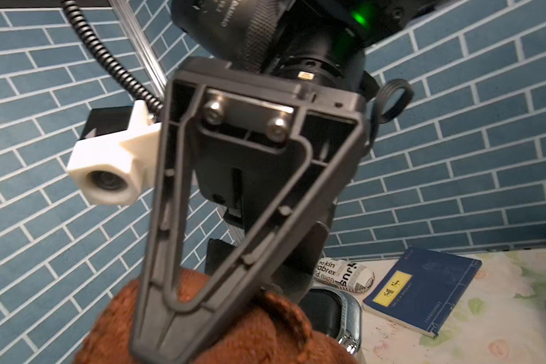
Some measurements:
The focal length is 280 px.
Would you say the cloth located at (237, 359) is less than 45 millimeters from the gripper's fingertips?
yes
